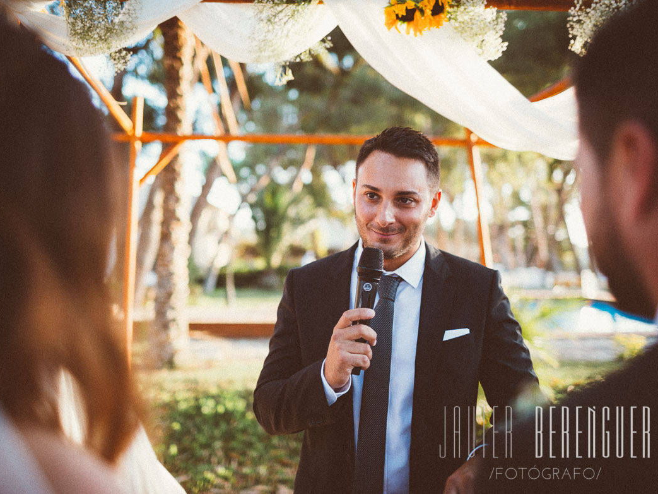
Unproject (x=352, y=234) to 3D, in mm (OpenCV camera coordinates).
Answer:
(2119, -1190, 39886)

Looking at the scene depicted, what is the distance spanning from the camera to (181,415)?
5674 mm

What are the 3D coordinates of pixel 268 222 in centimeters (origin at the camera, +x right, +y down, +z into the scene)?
(-271, -111, 1929)

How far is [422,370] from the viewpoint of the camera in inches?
81.1

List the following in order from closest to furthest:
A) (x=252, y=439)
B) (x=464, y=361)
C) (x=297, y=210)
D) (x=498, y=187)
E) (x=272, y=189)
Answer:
(x=464, y=361) < (x=252, y=439) < (x=272, y=189) < (x=297, y=210) < (x=498, y=187)

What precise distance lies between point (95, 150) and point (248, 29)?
245cm

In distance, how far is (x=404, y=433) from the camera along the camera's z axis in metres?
2.03

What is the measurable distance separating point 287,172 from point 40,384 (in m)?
21.8

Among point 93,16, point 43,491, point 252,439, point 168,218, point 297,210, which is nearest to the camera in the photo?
point 43,491

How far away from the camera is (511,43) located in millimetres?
6581

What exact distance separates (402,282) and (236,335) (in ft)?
33.0

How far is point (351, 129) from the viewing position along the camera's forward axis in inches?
518

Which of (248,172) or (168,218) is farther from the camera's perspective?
(248,172)

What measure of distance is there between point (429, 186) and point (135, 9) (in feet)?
6.74

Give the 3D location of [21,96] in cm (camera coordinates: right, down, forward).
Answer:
(-51, -25, 70)

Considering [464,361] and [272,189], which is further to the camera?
[272,189]

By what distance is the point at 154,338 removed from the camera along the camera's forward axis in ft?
24.1

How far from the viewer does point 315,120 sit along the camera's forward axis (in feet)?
45.2

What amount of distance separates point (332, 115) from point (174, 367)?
8804mm

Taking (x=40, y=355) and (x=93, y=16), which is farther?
(x=93, y=16)

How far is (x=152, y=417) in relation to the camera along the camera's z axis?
949 mm

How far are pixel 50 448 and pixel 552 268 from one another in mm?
39680

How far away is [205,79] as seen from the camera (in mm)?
6908
